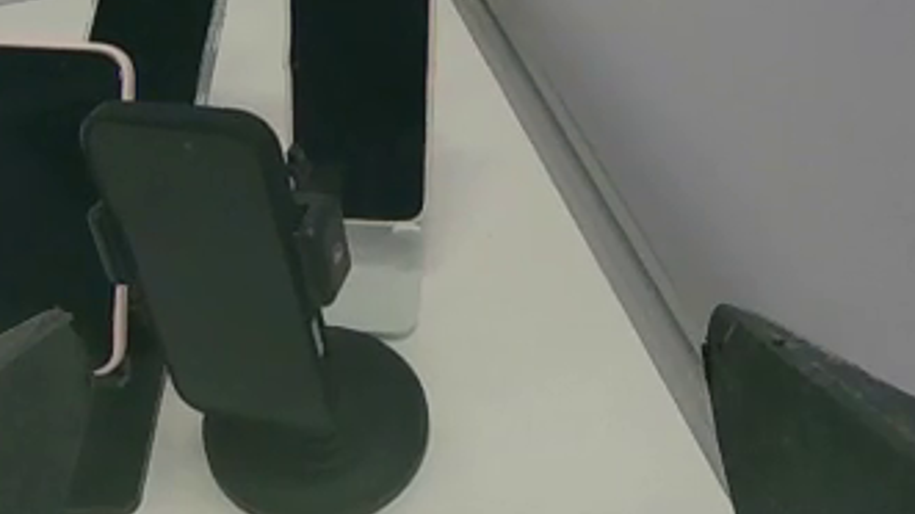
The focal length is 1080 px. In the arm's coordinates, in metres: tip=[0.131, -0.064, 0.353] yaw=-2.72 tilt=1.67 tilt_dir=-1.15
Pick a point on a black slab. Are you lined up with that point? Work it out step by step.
Black slab: pixel (211, 250)
Spot straight below the gripper: below the picture
Gap right in the picture ≈ -0.072 m
Gap up in the picture ≈ 0.168 m
Picture right, in the arm's axes = (cos(yaw), sin(yaw)) = (cos(-2.72), sin(-2.72)) = (-0.912, -0.409)
Picture up, in the arm's axes = (-sin(yaw), cos(yaw)) = (0.409, -0.912)
Move = gap right * picture right + gap up * picture up = -0.072 * (-0.912, -0.409) + 0.168 * (0.409, -0.912) = (0.134, -0.124) m
New position = tip + move = (0.131, -0.064) + (0.134, -0.124) = (0.265, -0.188) m
Distance to move = sqrt(0.134^2 + (-0.124)^2) = 0.183 m
Lined up (within 0.02 m)? 0.183 >= 0.02, so no
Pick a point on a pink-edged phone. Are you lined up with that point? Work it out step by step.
Pink-edged phone: pixel (45, 203)
Spot straight below the gripper: below the picture
Gap right in the picture ≈ -0.165 m
Gap up in the picture ≈ 0.244 m
Picture right, in the arm's axes = (cos(yaw), sin(yaw)) = (cos(-2.72), sin(-2.72)) = (-0.912, -0.409)
Picture up, in the arm's axes = (-sin(yaw), cos(yaw)) = (0.409, -0.912)
Move = gap right * picture right + gap up * picture up = -0.165 * (-0.912, -0.409) + 0.244 * (0.409, -0.912) = (0.250, -0.155) m
New position = tip + move = (0.131, -0.064) + (0.250, -0.155) = (0.381, -0.219) m
Distance to move = sqrt(0.250^2 + (-0.155)^2) = 0.294 m
Lined up (within 0.02 m)? 0.294 >= 0.02, so no
